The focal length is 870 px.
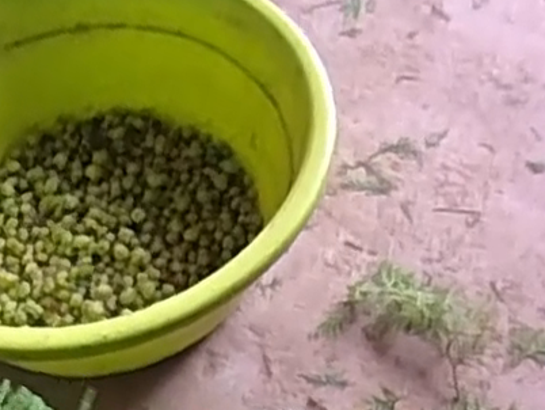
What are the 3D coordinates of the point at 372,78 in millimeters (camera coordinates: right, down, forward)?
(119, -152, 1051)

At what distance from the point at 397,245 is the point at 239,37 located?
26.4 centimetres

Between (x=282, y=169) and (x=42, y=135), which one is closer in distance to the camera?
(x=282, y=169)

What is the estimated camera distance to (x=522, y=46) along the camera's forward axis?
3.501ft

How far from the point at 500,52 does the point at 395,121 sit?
18.4 cm

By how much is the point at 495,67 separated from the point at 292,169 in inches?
14.78

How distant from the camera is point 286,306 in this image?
2.798ft

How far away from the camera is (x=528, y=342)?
0.827m

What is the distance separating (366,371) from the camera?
32.00 inches

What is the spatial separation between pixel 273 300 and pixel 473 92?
0.379m

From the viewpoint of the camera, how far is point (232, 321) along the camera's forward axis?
2.766ft

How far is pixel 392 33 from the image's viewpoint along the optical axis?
1.088 meters

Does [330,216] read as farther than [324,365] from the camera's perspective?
Yes

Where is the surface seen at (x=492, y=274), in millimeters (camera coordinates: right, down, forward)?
(219, 70, 877)

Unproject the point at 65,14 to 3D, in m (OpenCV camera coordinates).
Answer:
(-0.215, -0.198, 0.897)

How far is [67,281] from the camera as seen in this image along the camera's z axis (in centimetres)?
84.6

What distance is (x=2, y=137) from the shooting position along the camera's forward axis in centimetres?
95.1

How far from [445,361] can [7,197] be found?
1.563ft

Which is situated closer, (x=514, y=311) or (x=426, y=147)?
(x=514, y=311)

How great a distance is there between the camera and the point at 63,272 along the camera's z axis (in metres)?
0.852

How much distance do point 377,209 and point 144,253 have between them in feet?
0.824
